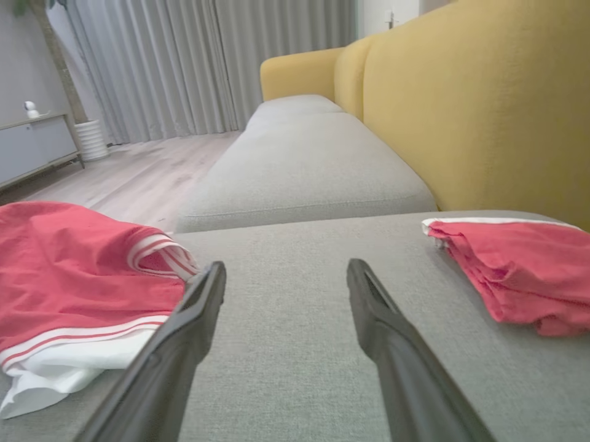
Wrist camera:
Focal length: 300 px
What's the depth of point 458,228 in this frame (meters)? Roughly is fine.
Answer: The depth is 0.29 meters.
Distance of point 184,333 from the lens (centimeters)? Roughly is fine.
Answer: I'd say 7 centimeters.
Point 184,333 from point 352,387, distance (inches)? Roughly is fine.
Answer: 6 inches
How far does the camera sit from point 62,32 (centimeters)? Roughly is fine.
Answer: I'd say 300 centimeters.
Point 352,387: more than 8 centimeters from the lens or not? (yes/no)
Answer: Yes.
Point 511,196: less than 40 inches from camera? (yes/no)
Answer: Yes.
